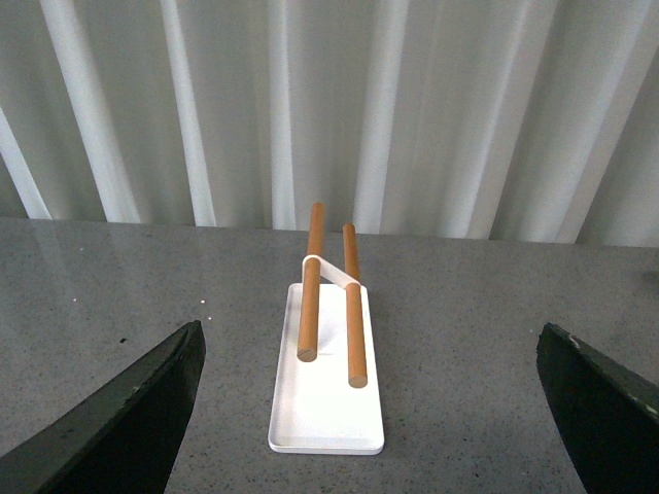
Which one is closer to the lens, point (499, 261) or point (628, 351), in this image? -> Point (628, 351).
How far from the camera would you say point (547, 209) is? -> 70.6 centimeters.
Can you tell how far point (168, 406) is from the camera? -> 8.1 centimeters.
